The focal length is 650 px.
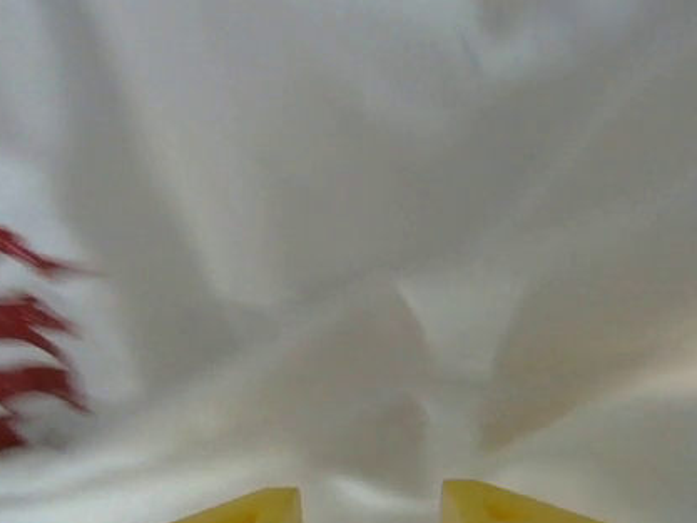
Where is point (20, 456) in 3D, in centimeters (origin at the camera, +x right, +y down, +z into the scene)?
(-7.4, 4.5, 14.9)

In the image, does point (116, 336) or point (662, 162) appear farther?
point (116, 336)

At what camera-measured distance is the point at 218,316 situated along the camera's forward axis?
4.77 inches

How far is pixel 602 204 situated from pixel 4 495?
0.484 feet

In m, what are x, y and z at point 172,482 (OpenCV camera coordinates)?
(-0.036, 0.046, 0.136)

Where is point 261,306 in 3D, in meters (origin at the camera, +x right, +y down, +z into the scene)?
(-0.016, 0.008, 0.118)

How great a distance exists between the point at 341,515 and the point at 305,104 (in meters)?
0.076

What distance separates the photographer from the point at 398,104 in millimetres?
101

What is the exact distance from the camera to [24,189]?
0.128 metres

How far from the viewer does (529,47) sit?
9.3 cm

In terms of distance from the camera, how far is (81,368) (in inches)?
5.34

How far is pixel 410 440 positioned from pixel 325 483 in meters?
0.020

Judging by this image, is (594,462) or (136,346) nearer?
(594,462)

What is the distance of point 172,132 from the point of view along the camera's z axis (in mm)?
115

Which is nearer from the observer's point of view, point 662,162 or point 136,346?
point 662,162

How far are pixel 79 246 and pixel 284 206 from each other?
0.045 meters

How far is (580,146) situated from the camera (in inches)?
3.71

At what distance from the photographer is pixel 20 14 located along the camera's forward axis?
0.390ft

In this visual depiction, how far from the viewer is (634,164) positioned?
9.3 cm

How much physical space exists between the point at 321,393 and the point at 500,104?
0.059m

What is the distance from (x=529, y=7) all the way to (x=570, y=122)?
0.017m
